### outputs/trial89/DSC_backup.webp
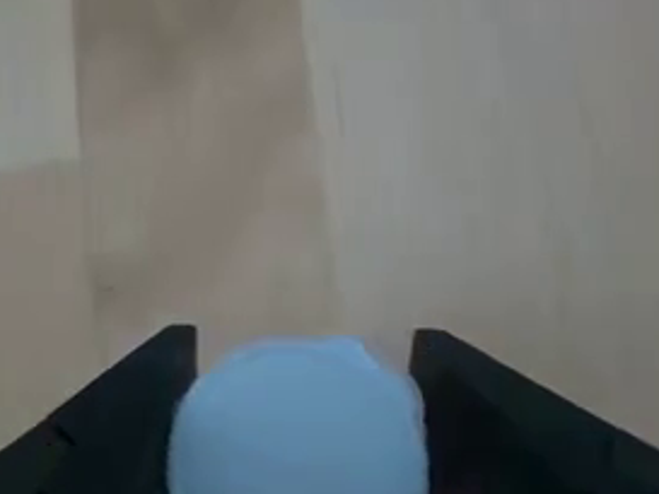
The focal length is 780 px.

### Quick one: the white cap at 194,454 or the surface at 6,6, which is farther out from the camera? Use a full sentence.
Checking the surface at 6,6 against the white cap at 194,454, the farther from the camera turns out to be the surface at 6,6.

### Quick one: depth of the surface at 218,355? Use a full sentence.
From the viewpoint of this photo, the surface at 218,355 is 0.145 m away.

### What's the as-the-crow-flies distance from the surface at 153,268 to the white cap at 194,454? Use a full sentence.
The surface at 153,268 and the white cap at 194,454 sit about 0.072 m from each other.

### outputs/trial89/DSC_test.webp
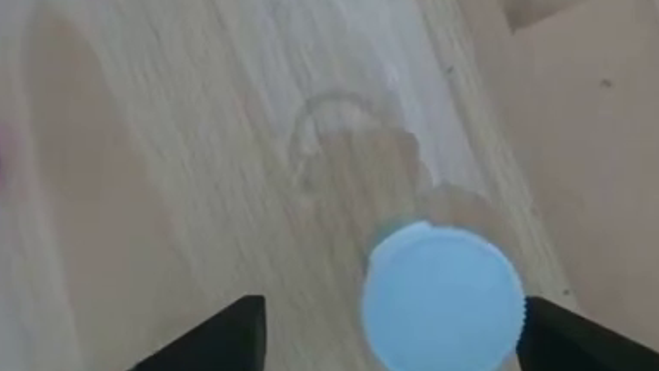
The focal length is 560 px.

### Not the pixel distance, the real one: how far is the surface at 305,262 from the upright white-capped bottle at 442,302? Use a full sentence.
The 3D distance between the surface at 305,262 and the upright white-capped bottle at 442,302 comes to 0.073 m.

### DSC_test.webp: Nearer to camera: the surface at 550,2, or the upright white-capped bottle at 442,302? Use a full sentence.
The surface at 550,2 and the upright white-capped bottle at 442,302 differ in depth, and the closer of them is the upright white-capped bottle at 442,302.

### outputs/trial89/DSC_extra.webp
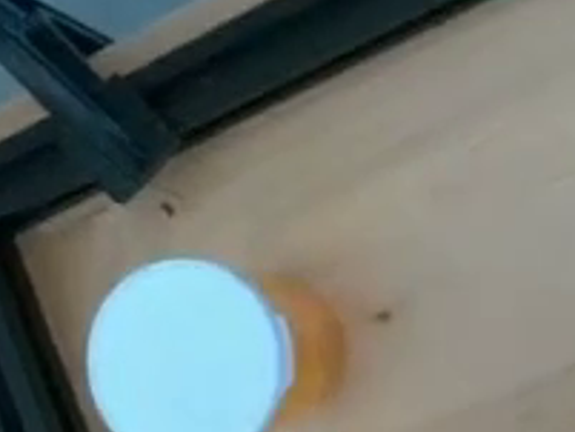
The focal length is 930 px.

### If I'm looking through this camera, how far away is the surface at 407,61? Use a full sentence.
Looking through the camera, the surface at 407,61 is about 0.262 m away.

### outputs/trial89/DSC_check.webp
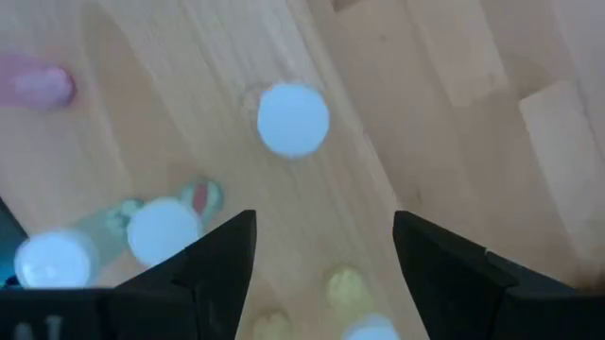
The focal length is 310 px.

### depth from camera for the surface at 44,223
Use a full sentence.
From the viewpoint of this photo, the surface at 44,223 is 0.177 m away.

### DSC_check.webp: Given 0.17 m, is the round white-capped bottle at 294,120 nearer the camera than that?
yes

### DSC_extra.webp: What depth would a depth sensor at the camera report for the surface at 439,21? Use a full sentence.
Looking through the camera, the surface at 439,21 is about 0.259 m away.

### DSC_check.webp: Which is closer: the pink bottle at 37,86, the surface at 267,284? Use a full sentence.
Of the two, the pink bottle at 37,86 and the surface at 267,284, the one nearest the camera is the pink bottle at 37,86.

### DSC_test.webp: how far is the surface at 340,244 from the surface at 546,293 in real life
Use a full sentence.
The surface at 546,293 and the surface at 340,244 sit about 0.058 m from each other.

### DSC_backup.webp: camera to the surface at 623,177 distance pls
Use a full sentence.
The camera is separated from the surface at 623,177 by 0.138 m.

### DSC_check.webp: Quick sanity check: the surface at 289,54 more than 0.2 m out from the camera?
no

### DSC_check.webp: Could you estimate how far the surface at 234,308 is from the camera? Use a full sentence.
The camera is separated from the surface at 234,308 by 0.080 m.

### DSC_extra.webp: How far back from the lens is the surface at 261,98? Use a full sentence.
Looking through the camera, the surface at 261,98 is about 0.266 m away.

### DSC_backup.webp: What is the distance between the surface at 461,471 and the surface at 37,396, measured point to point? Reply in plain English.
Straight-line distance, the surface at 461,471 to the surface at 37,396: 0.095 m.

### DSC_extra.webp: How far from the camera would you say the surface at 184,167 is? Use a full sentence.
Looking through the camera, the surface at 184,167 is about 0.280 m away.

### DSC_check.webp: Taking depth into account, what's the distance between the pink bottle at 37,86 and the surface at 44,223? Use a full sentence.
Between the pink bottle at 37,86 and the surface at 44,223, the distance is 0.084 m.

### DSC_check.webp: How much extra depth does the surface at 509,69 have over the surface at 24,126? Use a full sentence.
The front-to-back separation from the surface at 24,126 back to the surface at 509,69 is 0.054 m.

